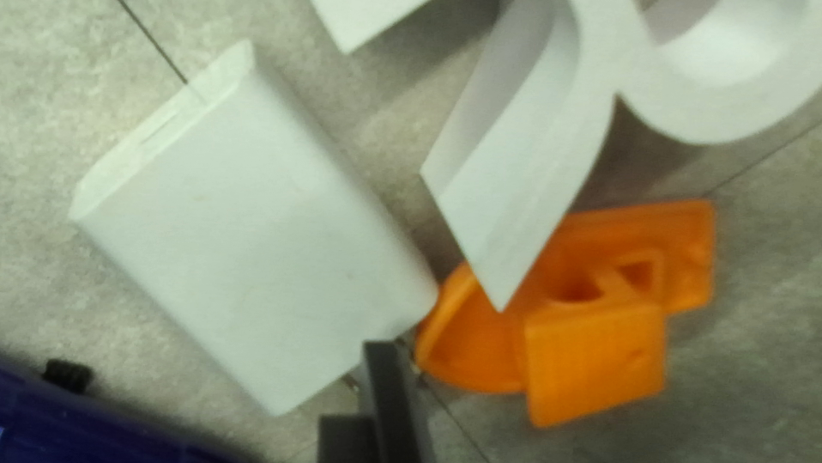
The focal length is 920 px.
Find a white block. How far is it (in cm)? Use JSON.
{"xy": [226, 206], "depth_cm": 14.5}
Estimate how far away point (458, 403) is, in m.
0.20
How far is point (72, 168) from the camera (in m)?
0.17
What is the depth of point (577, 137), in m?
0.13
